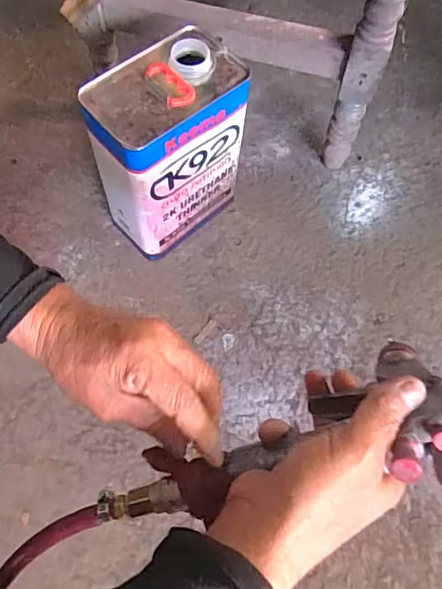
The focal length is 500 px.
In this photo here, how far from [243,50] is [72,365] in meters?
0.44

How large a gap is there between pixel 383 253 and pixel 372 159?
6.29 inches

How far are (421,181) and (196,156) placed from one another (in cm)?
39.0

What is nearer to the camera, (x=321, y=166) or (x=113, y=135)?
(x=113, y=135)

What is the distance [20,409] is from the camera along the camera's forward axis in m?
0.60

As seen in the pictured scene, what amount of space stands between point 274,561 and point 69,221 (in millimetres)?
554

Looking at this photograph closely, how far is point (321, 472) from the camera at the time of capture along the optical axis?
26.7 centimetres

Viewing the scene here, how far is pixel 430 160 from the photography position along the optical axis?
2.495ft

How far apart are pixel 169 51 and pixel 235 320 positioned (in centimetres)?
33.6

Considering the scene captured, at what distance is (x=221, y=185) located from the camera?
0.63 meters

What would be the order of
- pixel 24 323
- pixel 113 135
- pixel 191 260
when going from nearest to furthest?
pixel 24 323, pixel 113 135, pixel 191 260

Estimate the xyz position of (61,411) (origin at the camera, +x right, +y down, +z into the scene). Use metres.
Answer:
(-0.195, 0.138, 0.605)

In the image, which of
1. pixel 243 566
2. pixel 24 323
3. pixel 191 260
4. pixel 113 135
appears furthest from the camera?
pixel 191 260

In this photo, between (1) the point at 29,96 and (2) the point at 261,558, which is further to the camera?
(1) the point at 29,96

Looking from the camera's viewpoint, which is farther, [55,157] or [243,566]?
[55,157]

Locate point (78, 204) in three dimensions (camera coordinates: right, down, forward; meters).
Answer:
(-0.211, -0.134, 0.703)

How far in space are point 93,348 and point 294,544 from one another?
152 millimetres

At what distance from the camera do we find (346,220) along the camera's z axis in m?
0.72

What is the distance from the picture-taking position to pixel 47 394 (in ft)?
2.00

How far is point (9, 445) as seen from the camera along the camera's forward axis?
587 mm

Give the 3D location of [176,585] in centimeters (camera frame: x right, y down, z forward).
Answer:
(-2.3, 13.8, 25.3)

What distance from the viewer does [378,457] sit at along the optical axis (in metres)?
0.28

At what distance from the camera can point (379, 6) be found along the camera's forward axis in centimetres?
48.6
